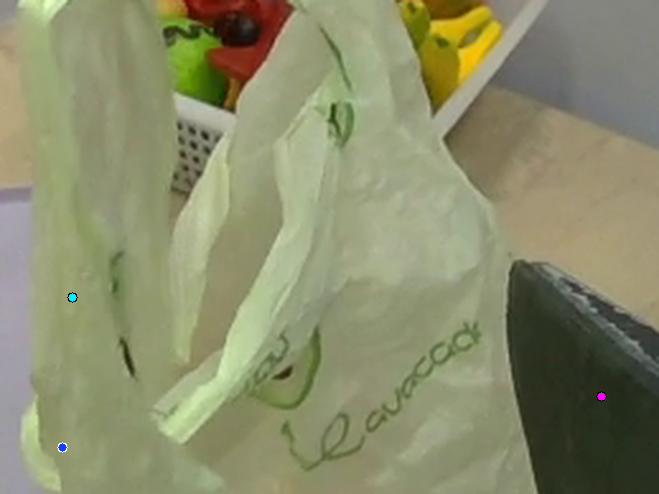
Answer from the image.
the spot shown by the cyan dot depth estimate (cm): 20
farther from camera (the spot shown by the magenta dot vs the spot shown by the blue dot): spot shown by the blue dot
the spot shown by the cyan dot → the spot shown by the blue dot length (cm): 4
